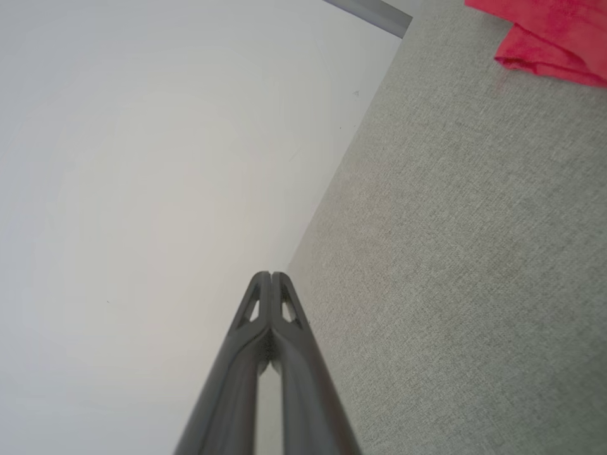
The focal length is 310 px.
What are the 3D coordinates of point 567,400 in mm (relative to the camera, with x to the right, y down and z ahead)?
(103, 68, 130)

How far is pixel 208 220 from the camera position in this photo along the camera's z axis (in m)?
0.656

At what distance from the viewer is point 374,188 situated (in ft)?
0.971

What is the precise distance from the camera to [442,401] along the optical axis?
17.7cm

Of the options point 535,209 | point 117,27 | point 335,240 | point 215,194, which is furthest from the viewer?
point 215,194

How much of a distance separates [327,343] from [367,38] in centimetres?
49.8

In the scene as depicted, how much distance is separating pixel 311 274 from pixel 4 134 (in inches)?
23.35

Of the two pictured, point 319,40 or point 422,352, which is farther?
point 319,40

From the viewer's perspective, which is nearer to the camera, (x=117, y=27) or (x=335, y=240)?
(x=335, y=240)

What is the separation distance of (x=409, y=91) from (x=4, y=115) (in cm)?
64.3

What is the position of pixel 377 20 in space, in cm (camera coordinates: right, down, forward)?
(12.4, -34.9, 53.4)

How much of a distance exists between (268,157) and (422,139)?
0.404 metres

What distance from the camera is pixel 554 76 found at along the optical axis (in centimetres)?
16.7

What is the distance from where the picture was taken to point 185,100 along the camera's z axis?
531mm

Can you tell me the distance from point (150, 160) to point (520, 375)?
604mm

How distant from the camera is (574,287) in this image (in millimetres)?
138

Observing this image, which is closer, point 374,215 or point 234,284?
point 374,215

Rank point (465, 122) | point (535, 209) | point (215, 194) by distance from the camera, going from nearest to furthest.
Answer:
1. point (535, 209)
2. point (465, 122)
3. point (215, 194)

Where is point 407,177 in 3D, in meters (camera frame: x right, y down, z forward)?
(0.081, -0.040, 0.255)

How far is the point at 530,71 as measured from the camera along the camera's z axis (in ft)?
0.596

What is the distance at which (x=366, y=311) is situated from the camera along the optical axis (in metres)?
0.253

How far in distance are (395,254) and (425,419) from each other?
105 mm

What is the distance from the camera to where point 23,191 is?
53.6 centimetres
